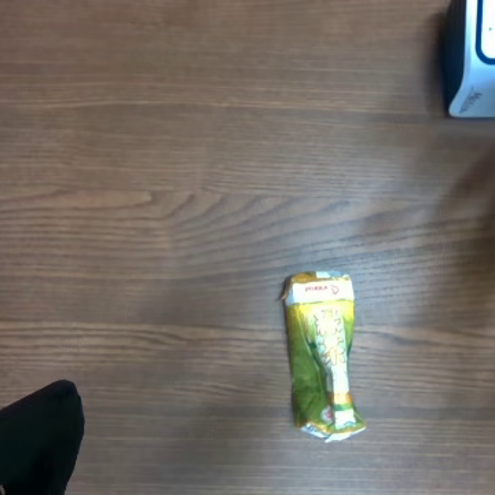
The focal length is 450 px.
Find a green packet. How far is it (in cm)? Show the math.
Position in the image: (321, 300)
Edges: (316, 273), (331, 440)
Size in the image = sqrt((331 - 316)^2 + (440 - 273)^2) = 168 px
True size ≈ 13.6 cm
Distance from the camera = focal length * true size / size in the image = 450 * 13.6 / 168 = 36.4 cm
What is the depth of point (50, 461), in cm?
8.4
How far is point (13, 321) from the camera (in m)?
0.391
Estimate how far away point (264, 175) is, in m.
0.427
